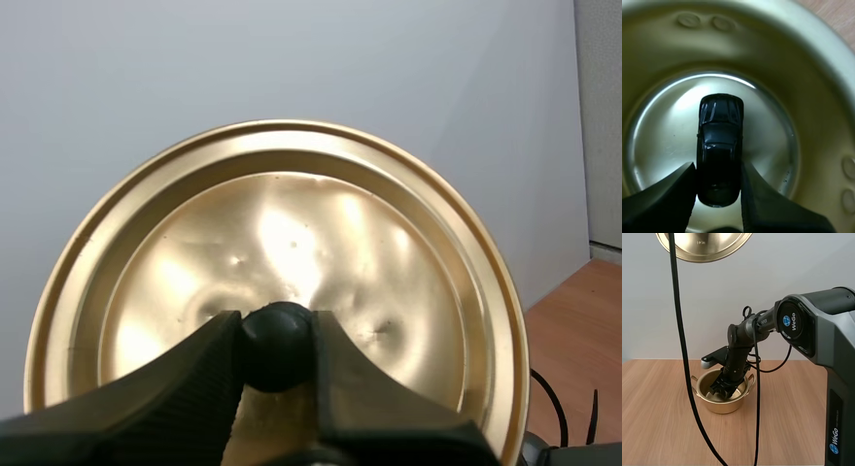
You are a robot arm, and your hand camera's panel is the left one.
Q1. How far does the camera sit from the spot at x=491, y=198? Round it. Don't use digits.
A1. Sixty-one centimetres

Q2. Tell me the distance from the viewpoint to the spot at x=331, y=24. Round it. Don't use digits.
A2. Forty-two centimetres

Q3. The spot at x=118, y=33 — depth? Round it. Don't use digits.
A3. Thirty-three centimetres

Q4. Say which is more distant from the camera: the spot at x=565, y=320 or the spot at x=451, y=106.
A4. The spot at x=565, y=320

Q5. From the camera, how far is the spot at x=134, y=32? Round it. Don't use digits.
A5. Thirty-four centimetres

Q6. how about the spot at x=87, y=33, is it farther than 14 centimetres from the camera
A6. Yes

